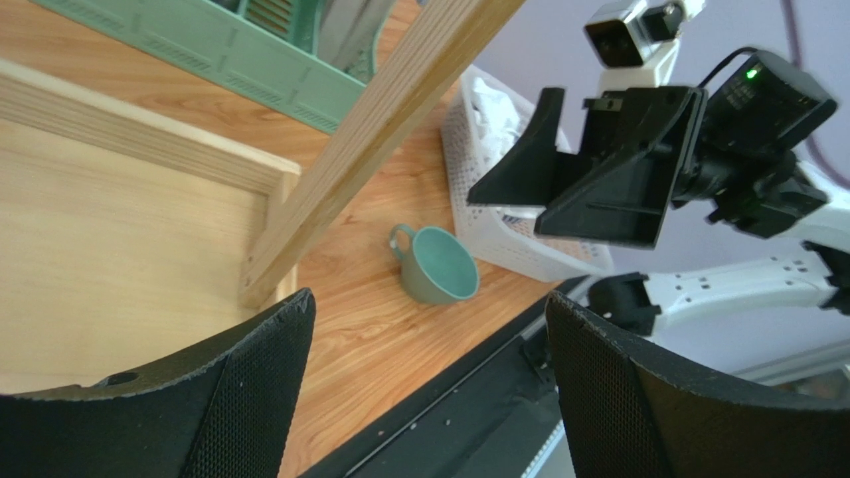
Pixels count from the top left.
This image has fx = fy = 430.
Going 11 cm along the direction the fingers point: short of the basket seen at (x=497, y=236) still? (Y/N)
Y
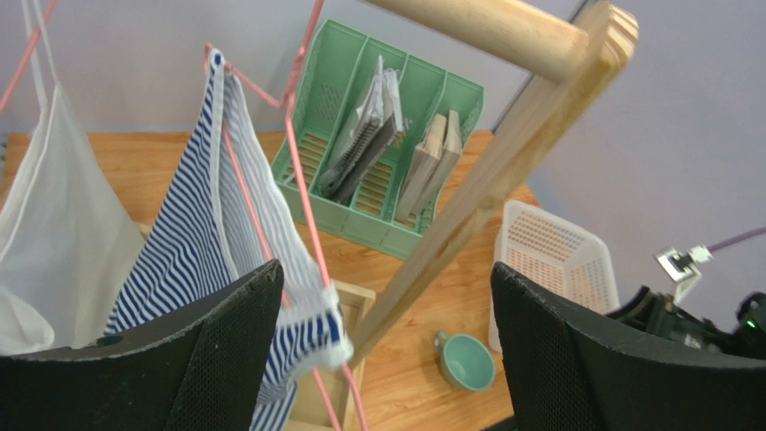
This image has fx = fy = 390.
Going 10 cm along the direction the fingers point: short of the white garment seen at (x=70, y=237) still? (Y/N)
Y
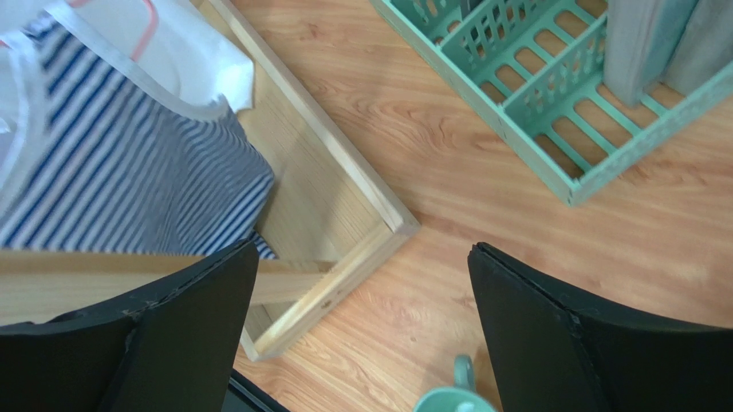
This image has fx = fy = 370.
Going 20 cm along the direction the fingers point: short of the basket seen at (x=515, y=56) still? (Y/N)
Y
